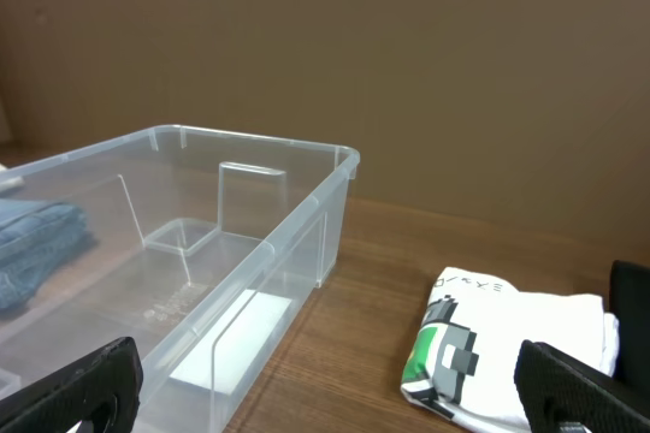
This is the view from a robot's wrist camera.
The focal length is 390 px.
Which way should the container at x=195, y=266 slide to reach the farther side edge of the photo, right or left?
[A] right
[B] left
[A] right

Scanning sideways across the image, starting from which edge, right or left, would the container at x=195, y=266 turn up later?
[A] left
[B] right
[B] right

